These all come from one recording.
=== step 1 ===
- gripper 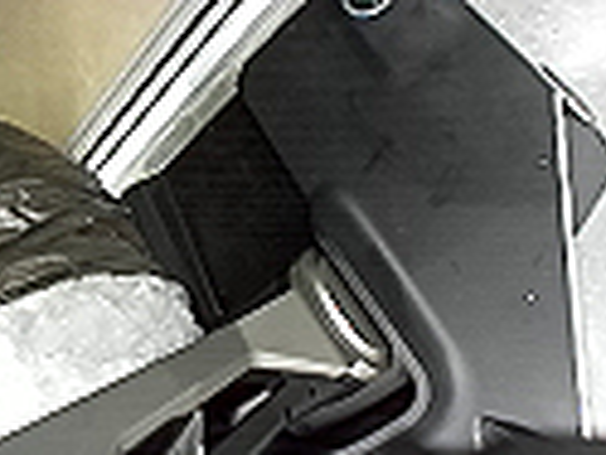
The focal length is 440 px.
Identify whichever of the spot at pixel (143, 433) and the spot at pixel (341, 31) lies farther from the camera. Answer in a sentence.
Between the spot at pixel (143, 433) and the spot at pixel (341, 31), the greater distance from the camera belongs to the spot at pixel (341, 31).

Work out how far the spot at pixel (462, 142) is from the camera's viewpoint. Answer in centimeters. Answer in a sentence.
The depth of the spot at pixel (462, 142) is 40 cm.

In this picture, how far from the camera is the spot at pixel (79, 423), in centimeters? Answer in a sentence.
The estimated depth of the spot at pixel (79, 423) from the camera is 19 cm.

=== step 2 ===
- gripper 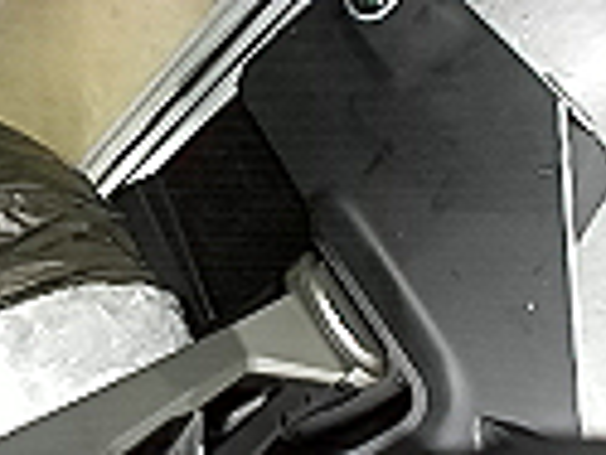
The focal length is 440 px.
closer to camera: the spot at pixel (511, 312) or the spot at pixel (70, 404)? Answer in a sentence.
Measured from the camera, the closer of the spot at pixel (511, 312) and the spot at pixel (70, 404) is the spot at pixel (70, 404).

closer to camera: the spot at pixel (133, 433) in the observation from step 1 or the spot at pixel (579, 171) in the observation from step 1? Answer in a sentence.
Out of the spot at pixel (133, 433) in the observation from step 1 and the spot at pixel (579, 171) in the observation from step 1, closest to the camera is the spot at pixel (133, 433) in the observation from step 1.

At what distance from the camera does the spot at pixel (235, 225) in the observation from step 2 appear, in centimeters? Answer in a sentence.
Relative to the camera, the spot at pixel (235, 225) in the observation from step 2 sits at a depth of 50 cm.

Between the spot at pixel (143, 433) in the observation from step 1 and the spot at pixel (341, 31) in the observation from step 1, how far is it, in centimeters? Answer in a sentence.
The distance of the spot at pixel (341, 31) in the observation from step 1 from the spot at pixel (143, 433) in the observation from step 1 is about 40 cm.

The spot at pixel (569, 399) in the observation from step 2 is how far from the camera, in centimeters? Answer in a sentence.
In camera coordinates, the spot at pixel (569, 399) in the observation from step 2 has a depth of 36 cm.

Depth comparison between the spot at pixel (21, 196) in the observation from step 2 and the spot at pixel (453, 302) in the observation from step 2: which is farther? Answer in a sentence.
Given the spot at pixel (21, 196) in the observation from step 2 and the spot at pixel (453, 302) in the observation from step 2, the farther one from the lens is the spot at pixel (453, 302) in the observation from step 2.

